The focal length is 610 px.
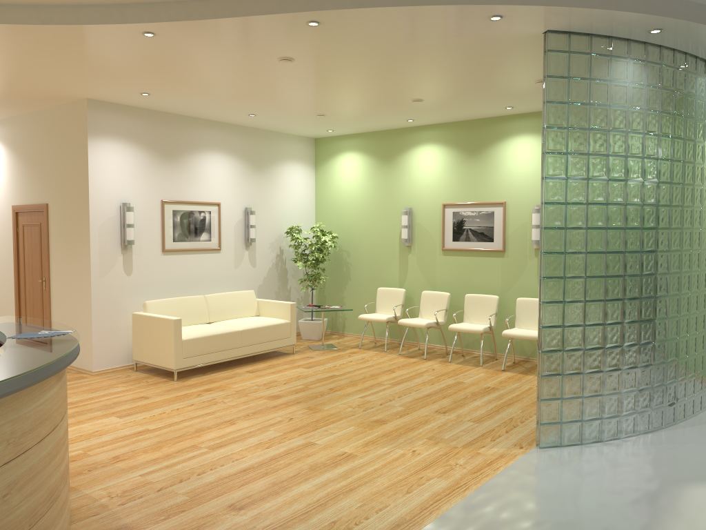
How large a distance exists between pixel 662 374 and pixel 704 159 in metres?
2.06

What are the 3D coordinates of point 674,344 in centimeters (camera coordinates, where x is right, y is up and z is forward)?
(292, -72, 556)

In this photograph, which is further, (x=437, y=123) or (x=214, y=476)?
(x=437, y=123)

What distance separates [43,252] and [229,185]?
8.79ft

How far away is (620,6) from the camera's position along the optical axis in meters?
4.37

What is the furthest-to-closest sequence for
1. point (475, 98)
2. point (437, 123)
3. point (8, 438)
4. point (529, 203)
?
point (437, 123)
point (529, 203)
point (475, 98)
point (8, 438)

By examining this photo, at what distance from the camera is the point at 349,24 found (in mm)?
4668

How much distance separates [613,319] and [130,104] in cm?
612

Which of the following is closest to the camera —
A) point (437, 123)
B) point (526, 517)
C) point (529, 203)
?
point (526, 517)

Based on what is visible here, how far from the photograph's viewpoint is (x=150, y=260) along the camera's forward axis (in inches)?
318

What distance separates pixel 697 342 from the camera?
5.83 metres

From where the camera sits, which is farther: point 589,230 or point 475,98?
point 475,98

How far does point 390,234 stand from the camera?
965cm

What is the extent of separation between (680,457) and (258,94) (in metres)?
5.58

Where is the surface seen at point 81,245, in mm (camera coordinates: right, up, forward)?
(-3355, 242, 7542)

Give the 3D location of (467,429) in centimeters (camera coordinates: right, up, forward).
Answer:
(102, -147, 548)

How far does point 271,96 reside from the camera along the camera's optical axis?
23.6ft

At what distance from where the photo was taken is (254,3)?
4.48 metres

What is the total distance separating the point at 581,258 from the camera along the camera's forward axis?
5.00 metres

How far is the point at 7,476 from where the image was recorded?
279cm

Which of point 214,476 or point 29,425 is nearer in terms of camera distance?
point 29,425

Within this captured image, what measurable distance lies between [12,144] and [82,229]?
2.19 meters

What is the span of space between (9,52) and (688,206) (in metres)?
6.25
